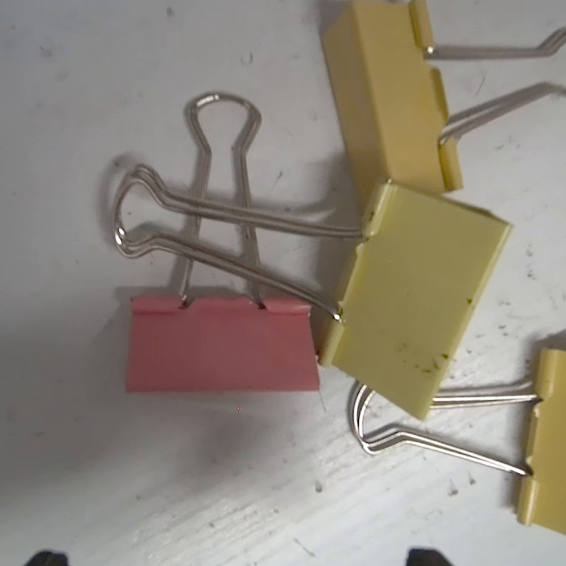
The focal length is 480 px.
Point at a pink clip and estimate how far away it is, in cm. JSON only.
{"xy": [211, 345], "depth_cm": 13.1}
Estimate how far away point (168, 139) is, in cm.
14.0
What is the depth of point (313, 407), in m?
0.15
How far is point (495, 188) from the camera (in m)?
0.15
